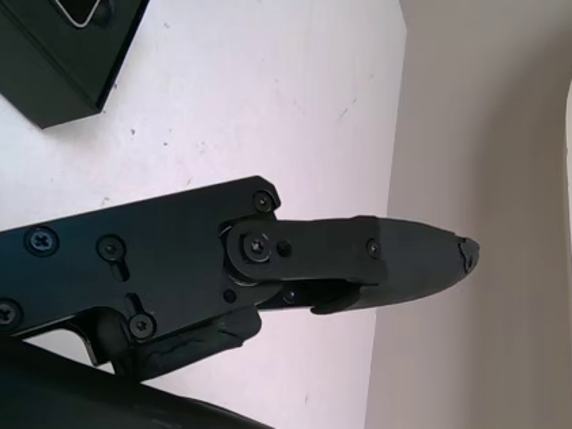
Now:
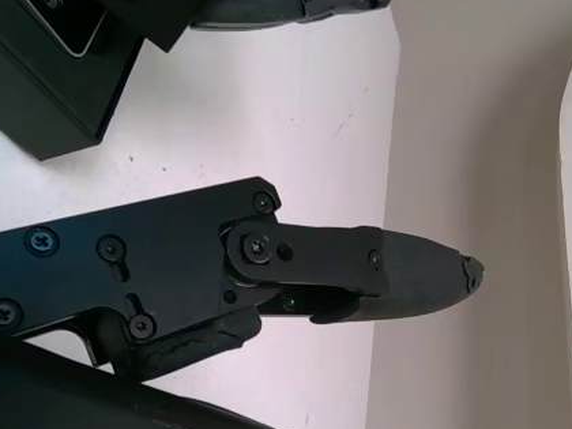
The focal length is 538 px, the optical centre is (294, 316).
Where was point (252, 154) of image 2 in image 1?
[255, 136]
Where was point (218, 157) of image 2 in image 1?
[220, 136]
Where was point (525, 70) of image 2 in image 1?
[532, 59]
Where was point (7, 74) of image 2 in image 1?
[11, 40]
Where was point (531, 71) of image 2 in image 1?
[539, 60]
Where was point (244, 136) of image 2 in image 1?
[247, 117]
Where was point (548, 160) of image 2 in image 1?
[554, 149]
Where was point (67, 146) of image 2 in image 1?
[69, 115]
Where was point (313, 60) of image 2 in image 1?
[318, 45]
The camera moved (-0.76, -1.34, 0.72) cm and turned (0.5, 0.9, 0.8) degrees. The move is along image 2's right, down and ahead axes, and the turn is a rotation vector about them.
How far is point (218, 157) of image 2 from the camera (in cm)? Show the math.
In image 1: (220, 136)
Lens distortion: small
With the camera's turn undone = (220, 136) rotated by (-0.5, -0.9, -0.8) degrees = (209, 142)
Shift in y = 142 - 157 = -15 px
Pixels from centre = 142 - 316 = -174 px
Depth = (focal length * move down - pixels from centre * move ahead) / shift = (538 * (-1.34) - (-174) * 0.72) / (-15) = (-720.92 - (-125.28)) / (-15) = -595.64 / (-15) = 39.7 cm
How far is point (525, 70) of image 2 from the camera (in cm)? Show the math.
In image 1: (532, 59)
Lens distortion: small
With the camera's turn undone = (532, 59) rotated by (-0.5, -0.9, -0.8) degrees = (517, 63)
Shift in x = 517 - 525 = -8 px, too small to triangulate
Depth by eye ≈ 85.6 cm
